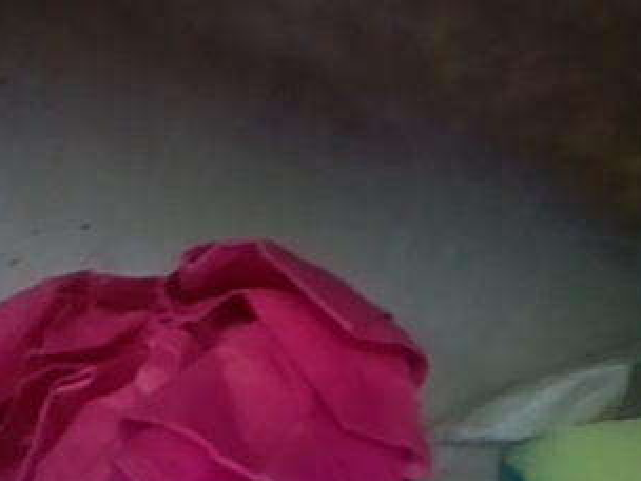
Input: Would you say point <448, 344> lies more than 5 centimeters from where the camera is? (yes/no)
Output: yes
Input: So how far is point <216, 140> from point <131, 224> (centimeters)?
Output: 1.8 centimeters
Input: Tell me the distance from the camera to point <488, 425>. [centimeters]
Output: 9.7 centimeters
Input: Along the viewing direction, how far away is point <163, 93> (centimeters)?
Output: 11.4 centimeters
Input: How much is the distance from point <154, 47> to point <448, 344> (centimeters)?
Output: 6.5 centimeters
Input: Roughly how far is point <380, 129> from point <163, 93> in the actual scene (centimeters)?
Output: 3.4 centimeters
Input: Depth estimate for point <154, 47>, please. [centimeters]
Output: 11.4 centimeters
